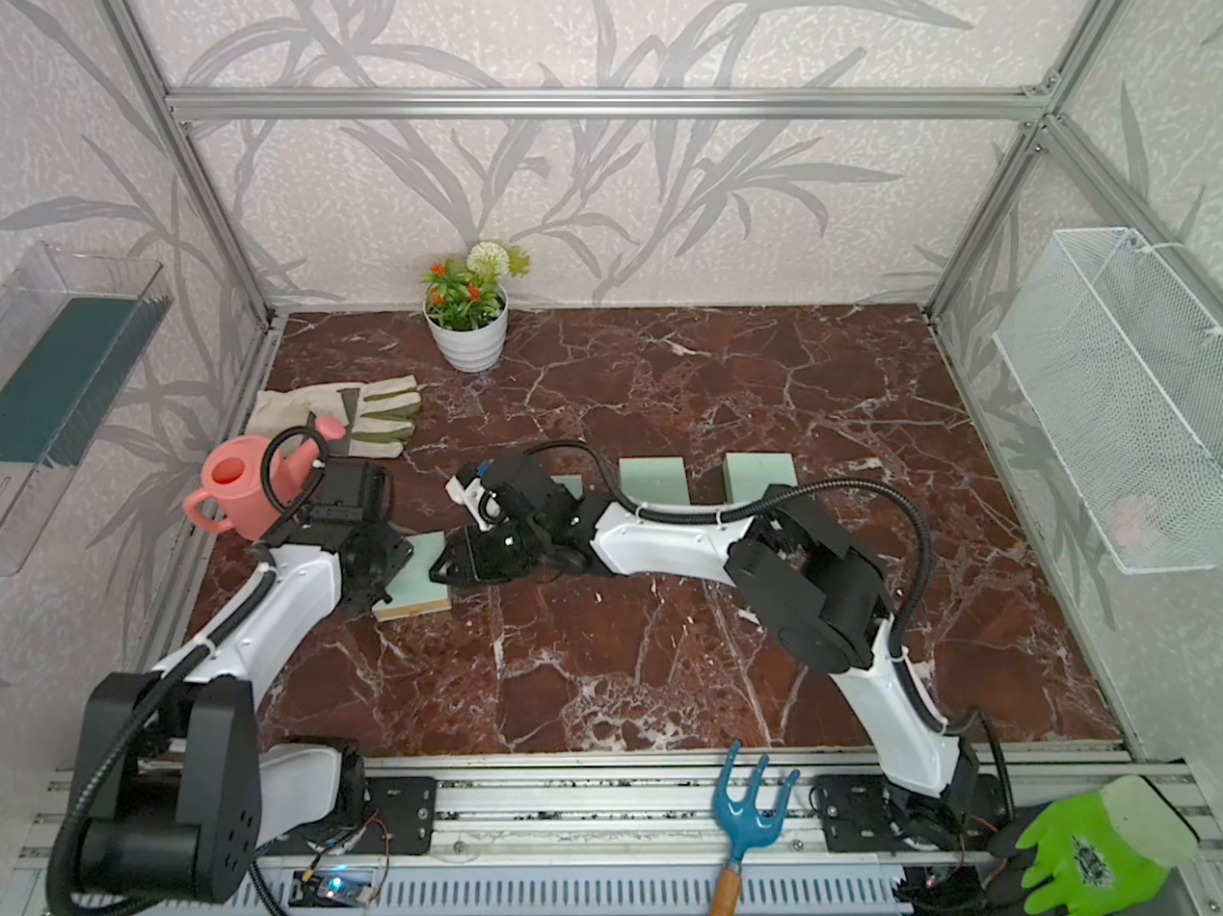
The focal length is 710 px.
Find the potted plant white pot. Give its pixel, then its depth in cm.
(466, 301), 102.4 cm
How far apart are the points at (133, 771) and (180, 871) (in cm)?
8.1
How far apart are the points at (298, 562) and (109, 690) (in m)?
0.17
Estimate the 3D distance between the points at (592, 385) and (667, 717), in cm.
49.9
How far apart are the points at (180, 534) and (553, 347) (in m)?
0.62
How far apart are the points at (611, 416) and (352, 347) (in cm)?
45.3
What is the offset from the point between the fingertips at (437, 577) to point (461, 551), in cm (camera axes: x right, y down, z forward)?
4.1, -5.0, -7.2
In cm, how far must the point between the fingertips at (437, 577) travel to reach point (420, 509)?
13.9
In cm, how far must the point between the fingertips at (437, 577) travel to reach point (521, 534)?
16.0
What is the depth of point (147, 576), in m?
0.95
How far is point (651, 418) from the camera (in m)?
1.09
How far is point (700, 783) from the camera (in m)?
0.78
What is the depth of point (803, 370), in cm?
115.5
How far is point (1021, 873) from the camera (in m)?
0.69
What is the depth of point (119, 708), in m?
0.42
